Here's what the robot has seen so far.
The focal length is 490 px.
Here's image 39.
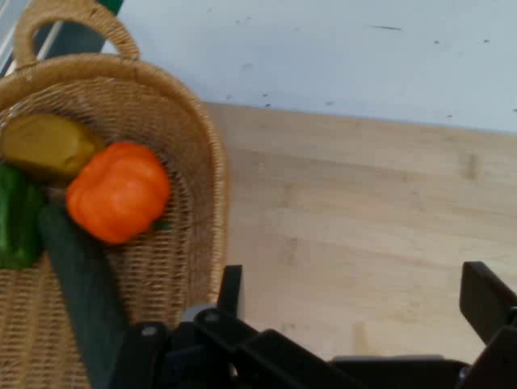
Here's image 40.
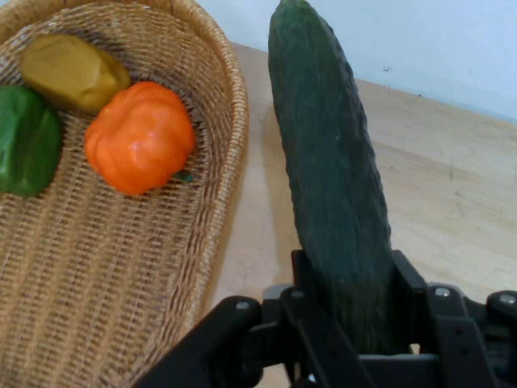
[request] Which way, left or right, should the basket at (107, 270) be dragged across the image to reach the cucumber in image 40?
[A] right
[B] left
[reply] [A] right
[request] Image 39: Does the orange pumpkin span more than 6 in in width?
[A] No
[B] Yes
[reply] [A] No
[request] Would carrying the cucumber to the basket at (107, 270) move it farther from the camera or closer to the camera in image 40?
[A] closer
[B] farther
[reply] [B] farther
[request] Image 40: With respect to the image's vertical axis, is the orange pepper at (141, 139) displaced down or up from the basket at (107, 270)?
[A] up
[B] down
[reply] [A] up
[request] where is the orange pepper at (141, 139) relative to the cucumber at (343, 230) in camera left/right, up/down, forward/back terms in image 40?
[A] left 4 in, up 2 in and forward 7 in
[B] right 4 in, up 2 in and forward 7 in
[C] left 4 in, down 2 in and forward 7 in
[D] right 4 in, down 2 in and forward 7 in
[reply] [A] left 4 in, up 2 in and forward 7 in
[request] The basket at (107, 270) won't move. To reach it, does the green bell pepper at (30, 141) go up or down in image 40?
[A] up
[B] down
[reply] [B] down
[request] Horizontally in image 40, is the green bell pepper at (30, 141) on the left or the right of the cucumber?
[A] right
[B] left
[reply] [B] left
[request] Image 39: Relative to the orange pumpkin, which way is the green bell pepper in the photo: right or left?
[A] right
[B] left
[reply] [B] left
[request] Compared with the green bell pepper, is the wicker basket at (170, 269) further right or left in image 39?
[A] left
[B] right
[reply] [B] right
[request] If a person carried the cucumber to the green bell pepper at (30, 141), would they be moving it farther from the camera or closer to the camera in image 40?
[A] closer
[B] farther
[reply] [B] farther
